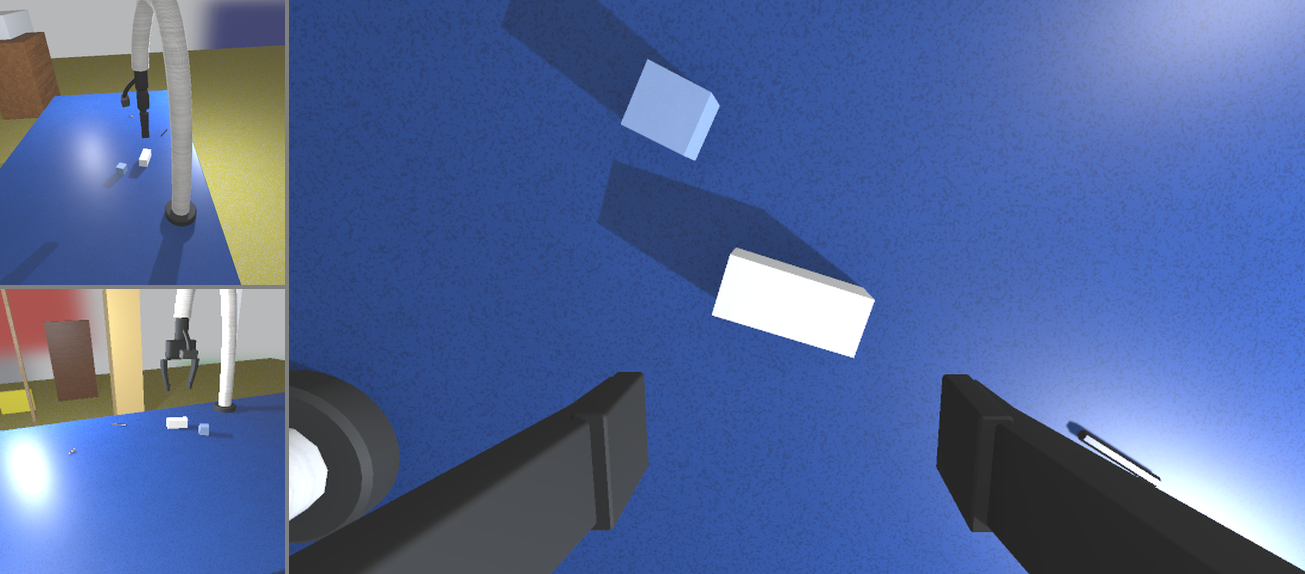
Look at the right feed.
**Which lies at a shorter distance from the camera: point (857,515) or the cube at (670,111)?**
cube at (670,111)

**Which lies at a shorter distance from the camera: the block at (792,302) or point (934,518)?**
block at (792,302)

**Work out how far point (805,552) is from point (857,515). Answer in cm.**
3.9

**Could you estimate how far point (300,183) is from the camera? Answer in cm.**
22.7

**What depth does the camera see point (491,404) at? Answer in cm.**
25.2

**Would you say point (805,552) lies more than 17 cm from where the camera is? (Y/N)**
Y.

